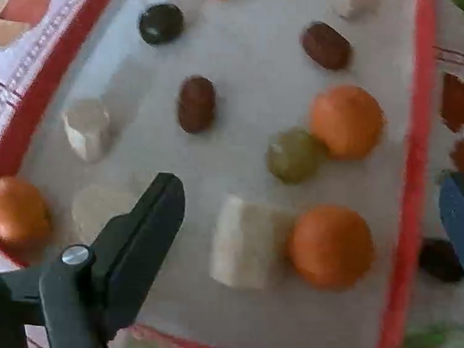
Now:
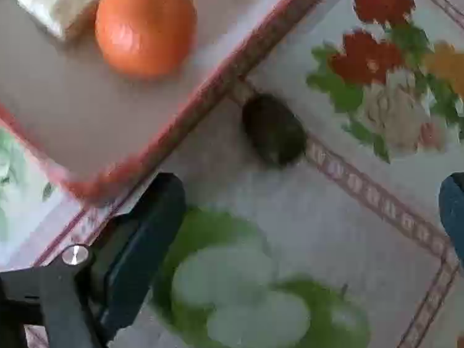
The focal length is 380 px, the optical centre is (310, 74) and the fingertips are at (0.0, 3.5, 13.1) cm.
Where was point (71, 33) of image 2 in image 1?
[272, 281]
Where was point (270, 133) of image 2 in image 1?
[441, 266]
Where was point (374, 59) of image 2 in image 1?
out of view
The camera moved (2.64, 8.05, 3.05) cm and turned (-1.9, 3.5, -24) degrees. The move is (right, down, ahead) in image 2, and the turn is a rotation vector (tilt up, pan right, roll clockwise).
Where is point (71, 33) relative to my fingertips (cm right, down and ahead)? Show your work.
Same point in image 1: (272, 281)
Lens distortion: too large to triangulate
Depth by eye: about 11.1 cm
Right of the camera: about -8.2 cm
Down from the camera: about -1.4 cm
From the fingertips = (right, down, depth) - fingertips = (-8.2, -1.4, 11.1) - (0.0, 3.5, 13.1) = (-8.2, -4.9, -2.0) cm
Between the fingers? no
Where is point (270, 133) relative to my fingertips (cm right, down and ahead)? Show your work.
Same point in image 1: (441, 266)
Lens distortion: too large to triangulate
Depth by eye: about 12.7 cm
Right of the camera = (x - centre x) * depth / focal length = (270 - 310) * 12.7 / 380 = -1.3 cm
Down from the camera = (y - centre y) * depth / focal length = (133 - 74) * 12.7 / 380 = 2.0 cm
From the fingertips = (right, down, depth) - fingertips = (-1.3, 2.0, 12.7) - (0.0, 3.5, 13.1) = (-1.3, -1.5, -0.4) cm
Between the fingers? maybe
